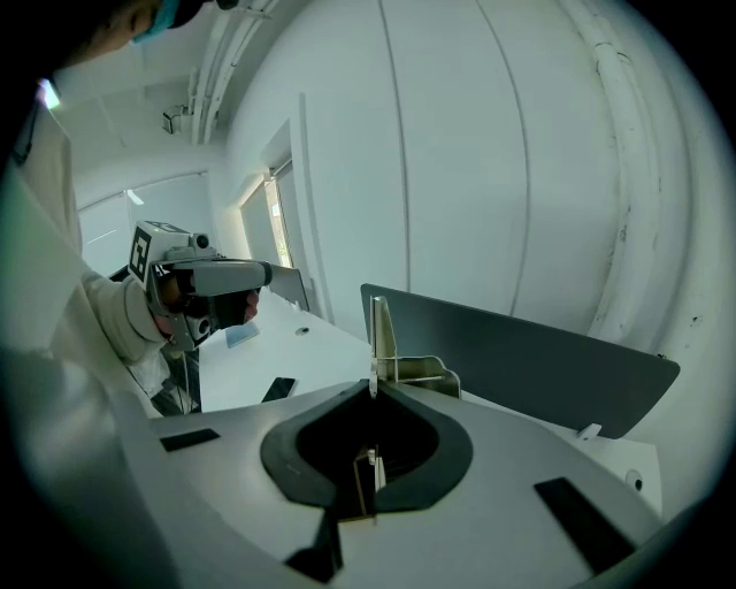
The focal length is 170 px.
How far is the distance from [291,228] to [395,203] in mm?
1039

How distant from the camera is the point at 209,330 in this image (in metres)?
0.19

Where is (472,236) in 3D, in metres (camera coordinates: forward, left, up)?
(0.366, -0.244, 0.141)

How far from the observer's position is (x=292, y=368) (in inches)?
21.38

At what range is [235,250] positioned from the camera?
2141 millimetres

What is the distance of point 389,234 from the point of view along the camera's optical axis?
0.52 m

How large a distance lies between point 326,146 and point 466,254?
0.64 m

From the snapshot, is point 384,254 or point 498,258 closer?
point 498,258

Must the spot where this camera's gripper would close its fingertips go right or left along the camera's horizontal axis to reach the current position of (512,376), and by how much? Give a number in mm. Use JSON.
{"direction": "right", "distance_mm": 312}

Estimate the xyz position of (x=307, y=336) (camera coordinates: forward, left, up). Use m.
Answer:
(0.712, 0.266, -0.176)

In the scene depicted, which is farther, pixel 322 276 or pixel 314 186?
pixel 322 276

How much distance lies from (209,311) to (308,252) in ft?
2.23

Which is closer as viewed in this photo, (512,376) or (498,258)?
(512,376)

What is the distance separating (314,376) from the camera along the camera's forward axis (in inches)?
19.92

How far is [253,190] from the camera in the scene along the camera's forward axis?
145.2 cm

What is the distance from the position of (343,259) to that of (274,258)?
4.151 feet

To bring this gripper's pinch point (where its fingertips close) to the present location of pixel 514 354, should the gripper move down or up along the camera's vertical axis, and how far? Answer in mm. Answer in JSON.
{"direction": "down", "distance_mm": 63}

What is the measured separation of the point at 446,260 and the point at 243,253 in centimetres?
282.0

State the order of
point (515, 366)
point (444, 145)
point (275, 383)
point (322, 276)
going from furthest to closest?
point (322, 276), point (275, 383), point (444, 145), point (515, 366)

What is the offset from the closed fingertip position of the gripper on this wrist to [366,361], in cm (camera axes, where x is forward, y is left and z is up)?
(44.4, 0.4, -16.5)

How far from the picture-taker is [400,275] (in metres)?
0.54

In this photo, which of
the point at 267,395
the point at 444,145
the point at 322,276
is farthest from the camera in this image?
the point at 322,276

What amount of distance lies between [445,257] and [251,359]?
77.3 centimetres

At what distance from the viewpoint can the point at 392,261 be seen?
543 mm

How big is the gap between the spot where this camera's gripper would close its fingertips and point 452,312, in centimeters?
29.5

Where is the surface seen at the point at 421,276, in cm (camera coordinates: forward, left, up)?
(49.8, -15.4, 5.6)

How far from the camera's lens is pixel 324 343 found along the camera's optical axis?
25.90 inches
